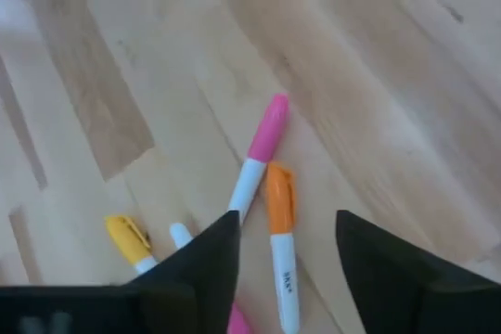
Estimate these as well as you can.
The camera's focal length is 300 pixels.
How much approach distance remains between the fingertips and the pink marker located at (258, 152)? 6.0 centimeters
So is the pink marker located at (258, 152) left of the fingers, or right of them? left
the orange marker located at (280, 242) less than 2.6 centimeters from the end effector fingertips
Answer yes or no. no
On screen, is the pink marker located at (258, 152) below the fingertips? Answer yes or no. no
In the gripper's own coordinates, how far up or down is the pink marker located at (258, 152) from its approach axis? up 0.7 centimeters
